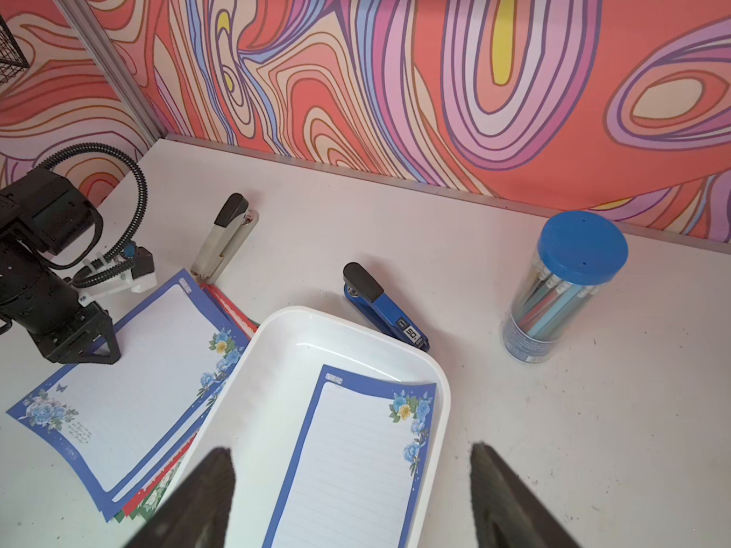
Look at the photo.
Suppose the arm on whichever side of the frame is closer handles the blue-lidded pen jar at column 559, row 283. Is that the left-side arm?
No
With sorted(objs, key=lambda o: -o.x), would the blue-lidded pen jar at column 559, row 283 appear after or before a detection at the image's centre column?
Before
